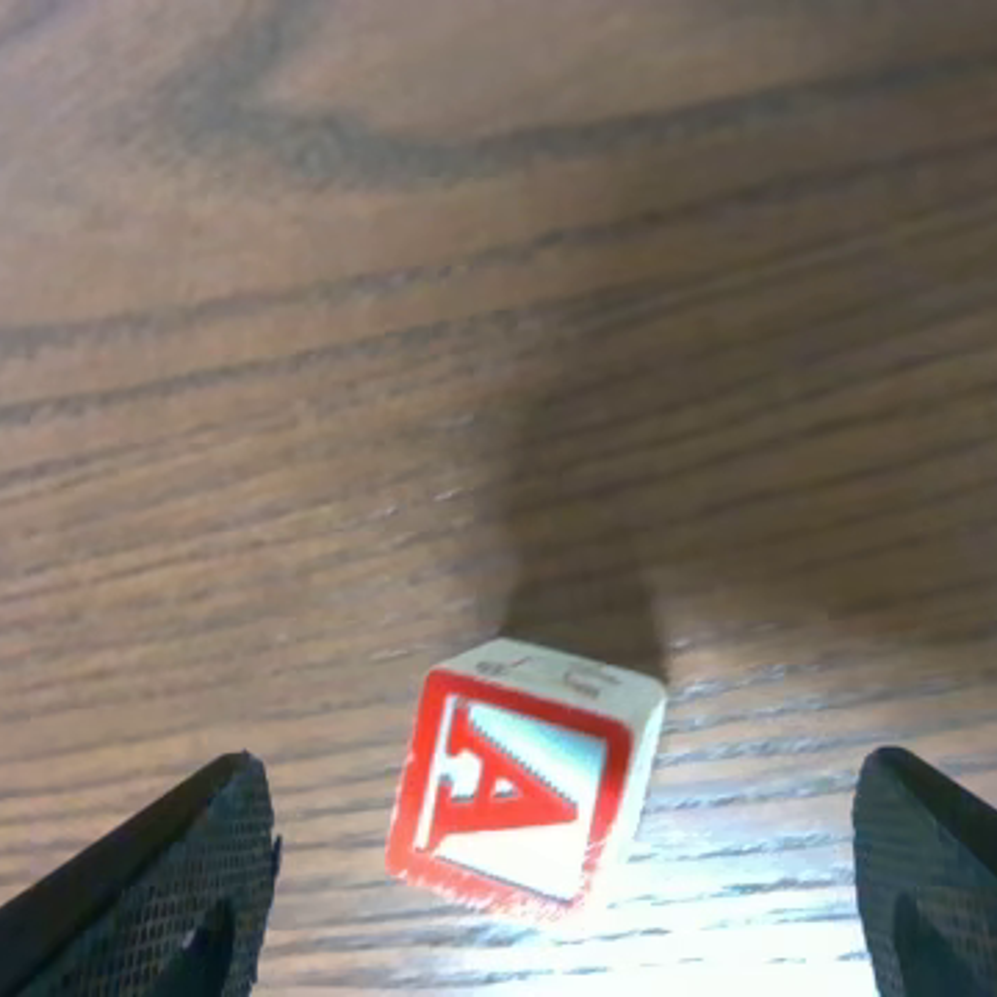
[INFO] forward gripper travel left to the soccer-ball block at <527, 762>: 2.0 centimeters
